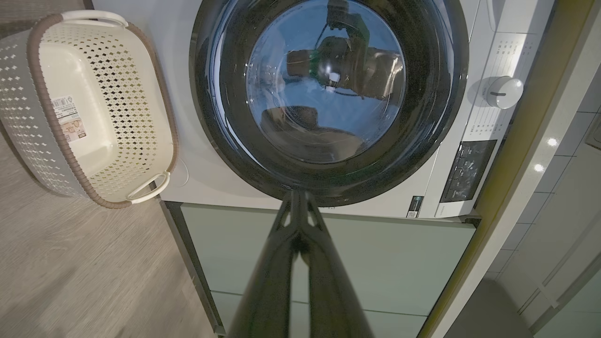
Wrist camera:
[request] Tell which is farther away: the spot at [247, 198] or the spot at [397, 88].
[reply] Looks like the spot at [247, 198].
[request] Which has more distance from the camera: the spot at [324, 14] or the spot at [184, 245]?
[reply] That's the spot at [184, 245].
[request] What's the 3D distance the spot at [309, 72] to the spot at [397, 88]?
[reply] Looks like 16.8 cm.
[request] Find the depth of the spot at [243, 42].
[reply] 40.9 cm from the camera.
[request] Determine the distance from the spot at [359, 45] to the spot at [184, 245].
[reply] Approximately 77.9 cm.
